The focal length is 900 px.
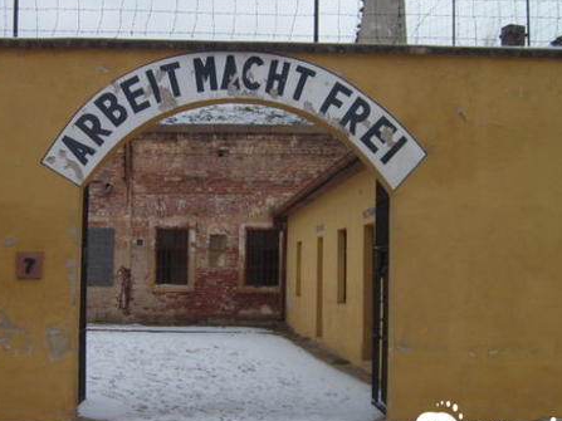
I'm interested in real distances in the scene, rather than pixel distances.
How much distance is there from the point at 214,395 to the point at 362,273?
3.87 metres

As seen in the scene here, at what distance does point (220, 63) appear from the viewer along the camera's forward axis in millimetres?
8178

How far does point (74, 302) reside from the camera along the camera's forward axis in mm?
7963

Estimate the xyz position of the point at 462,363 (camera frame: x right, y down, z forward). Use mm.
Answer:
(1592, 1350, 8115)

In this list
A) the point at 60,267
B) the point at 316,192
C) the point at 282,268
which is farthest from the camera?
the point at 282,268

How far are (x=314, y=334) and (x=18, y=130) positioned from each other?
11.1 m

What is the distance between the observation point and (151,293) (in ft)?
75.9

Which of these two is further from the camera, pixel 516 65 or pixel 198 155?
pixel 198 155

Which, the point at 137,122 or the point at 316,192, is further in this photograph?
the point at 316,192

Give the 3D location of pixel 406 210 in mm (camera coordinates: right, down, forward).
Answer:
(1129, -2, 8200)

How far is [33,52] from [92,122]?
2.78ft

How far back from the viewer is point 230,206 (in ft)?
76.4

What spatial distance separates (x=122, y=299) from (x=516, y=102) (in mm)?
16327

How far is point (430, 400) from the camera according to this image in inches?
318

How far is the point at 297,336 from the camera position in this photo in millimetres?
20113

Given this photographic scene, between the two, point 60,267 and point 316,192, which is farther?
point 316,192

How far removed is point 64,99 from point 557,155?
4510 millimetres

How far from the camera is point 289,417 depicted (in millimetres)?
8672

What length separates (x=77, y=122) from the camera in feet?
26.3

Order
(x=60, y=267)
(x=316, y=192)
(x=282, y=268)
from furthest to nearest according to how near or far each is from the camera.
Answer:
1. (x=282, y=268)
2. (x=316, y=192)
3. (x=60, y=267)

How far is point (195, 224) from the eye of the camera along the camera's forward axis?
23.2 meters

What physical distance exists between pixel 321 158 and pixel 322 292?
6.77 m

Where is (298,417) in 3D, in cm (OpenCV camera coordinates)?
(16, 197, 868)
